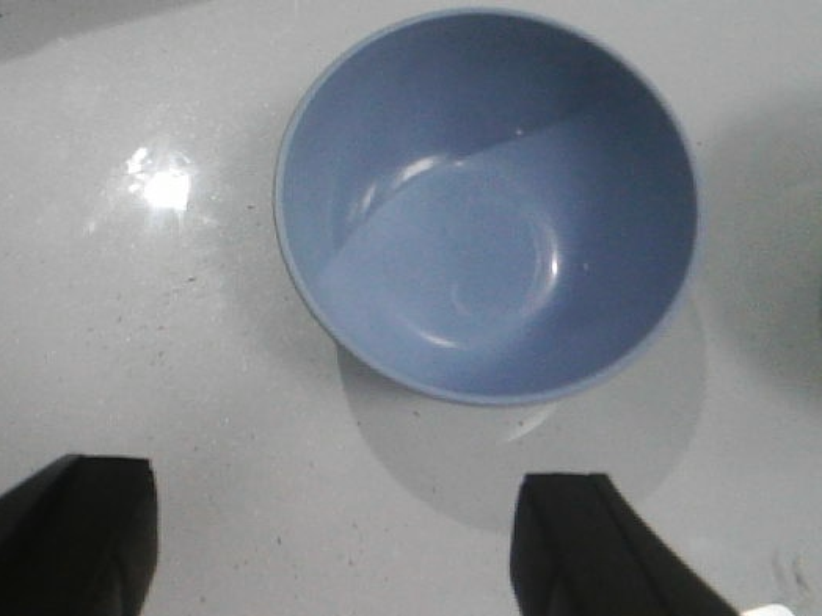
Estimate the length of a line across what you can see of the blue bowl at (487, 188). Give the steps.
Physical span: about 13.1 cm
Edges: (276, 207), (695, 207)
Span in pixels = 695 - 276 = 419 px
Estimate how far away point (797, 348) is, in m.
0.286
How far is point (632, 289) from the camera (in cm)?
25.3
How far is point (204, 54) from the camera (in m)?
0.325
